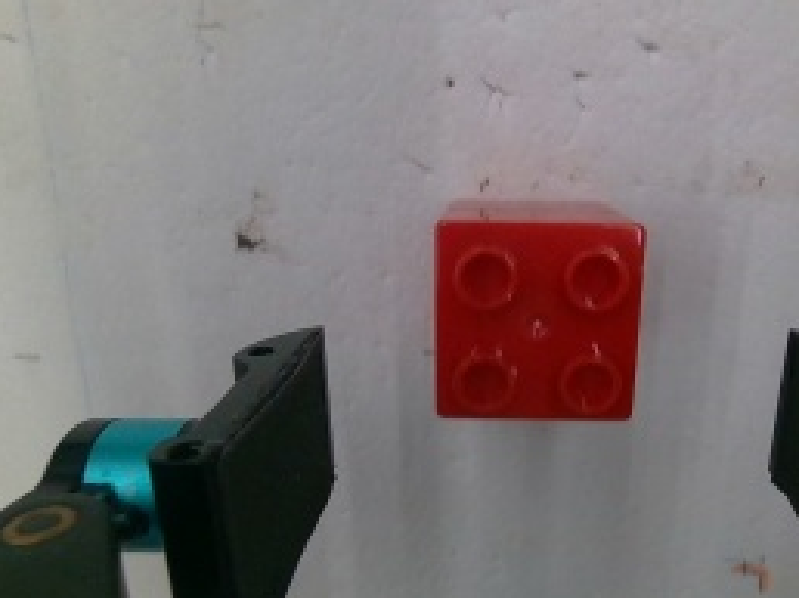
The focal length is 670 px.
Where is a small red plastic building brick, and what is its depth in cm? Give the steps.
Location: (540, 308)
Edge pixels: (435, 313), (639, 321)
Size in the image = sqrt((639 - 435)^2 + (321 - 313)^2) = 204 px
Physical size: about 3.3 cm
Distance from the camera = focal length * physical size / size in the image = 670 * 3.3 / 204 = 10.8 cm
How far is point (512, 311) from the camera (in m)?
0.109
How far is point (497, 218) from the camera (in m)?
0.111
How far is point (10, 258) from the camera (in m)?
0.136
